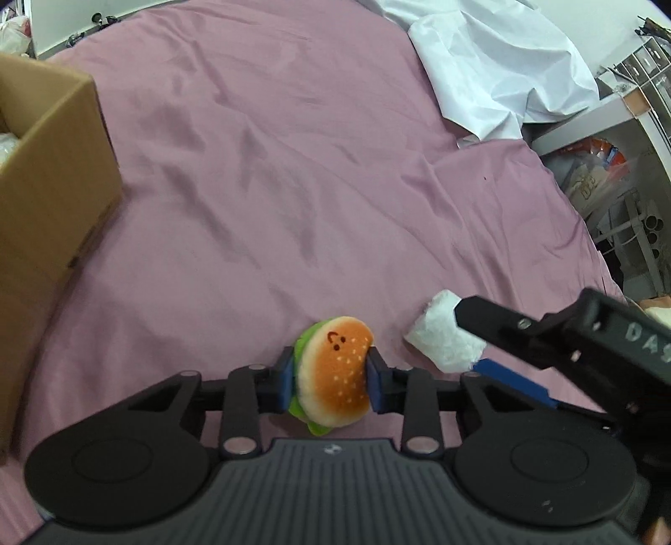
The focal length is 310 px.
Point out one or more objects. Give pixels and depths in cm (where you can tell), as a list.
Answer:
- cardboard box (46,168)
- plush hamburger toy (334,382): 12.7 cm
- pink bed sheet (294,189): 19.2 cm
- crumpled white sheet (495,63): 39.7 cm

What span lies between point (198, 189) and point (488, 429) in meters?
0.185

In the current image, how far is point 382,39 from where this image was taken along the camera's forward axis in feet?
1.053

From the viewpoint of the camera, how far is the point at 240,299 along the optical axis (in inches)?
6.36

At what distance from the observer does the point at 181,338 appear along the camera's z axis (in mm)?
145

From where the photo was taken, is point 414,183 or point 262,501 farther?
point 414,183

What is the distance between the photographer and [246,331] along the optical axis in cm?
15.7

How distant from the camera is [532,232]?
287 mm

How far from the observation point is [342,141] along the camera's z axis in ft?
0.748

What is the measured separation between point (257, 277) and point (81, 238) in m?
0.103

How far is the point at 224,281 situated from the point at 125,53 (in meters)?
0.251

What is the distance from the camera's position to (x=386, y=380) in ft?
0.349

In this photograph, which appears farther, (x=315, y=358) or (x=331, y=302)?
(x=331, y=302)

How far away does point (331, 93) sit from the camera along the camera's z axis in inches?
9.70

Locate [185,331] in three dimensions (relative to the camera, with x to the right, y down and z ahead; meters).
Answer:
(-0.075, 0.026, 0.146)

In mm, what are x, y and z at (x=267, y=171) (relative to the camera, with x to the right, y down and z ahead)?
(-41, -70, 189)

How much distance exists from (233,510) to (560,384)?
0.323 metres
